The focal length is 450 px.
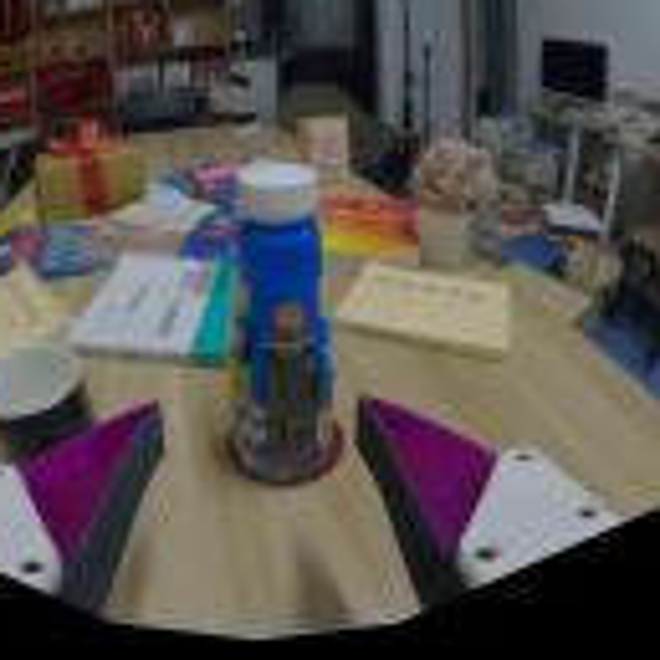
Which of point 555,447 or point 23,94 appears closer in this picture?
point 555,447

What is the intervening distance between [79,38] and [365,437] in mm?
3245

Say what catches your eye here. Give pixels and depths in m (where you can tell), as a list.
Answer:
- clear water bottle (283,335)
- papers (156,304): 0.469 m
- wooden table (248,534): 0.273 m
- grey cup (33,391): 0.264 m

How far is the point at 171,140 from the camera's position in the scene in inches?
51.32

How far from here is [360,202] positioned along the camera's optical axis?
739 millimetres

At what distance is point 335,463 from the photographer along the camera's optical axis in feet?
1.08

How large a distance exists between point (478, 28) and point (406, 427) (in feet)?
13.20

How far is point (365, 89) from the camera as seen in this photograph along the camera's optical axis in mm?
3222

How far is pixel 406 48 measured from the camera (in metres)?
3.00

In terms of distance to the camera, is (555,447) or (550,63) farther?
(550,63)

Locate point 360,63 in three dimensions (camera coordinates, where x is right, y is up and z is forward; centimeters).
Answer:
(30.9, 206.8, 309.2)

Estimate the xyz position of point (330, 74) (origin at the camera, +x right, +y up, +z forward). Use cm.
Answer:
(5.3, 195.4, 306.1)

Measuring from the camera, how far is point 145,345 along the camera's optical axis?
1.353ft

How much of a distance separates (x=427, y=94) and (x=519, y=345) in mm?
3233

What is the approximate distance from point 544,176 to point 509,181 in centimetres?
20.1

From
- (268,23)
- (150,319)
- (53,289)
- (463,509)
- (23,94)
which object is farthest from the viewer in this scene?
(268,23)

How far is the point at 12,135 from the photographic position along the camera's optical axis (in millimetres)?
1983

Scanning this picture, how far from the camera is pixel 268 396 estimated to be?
255mm
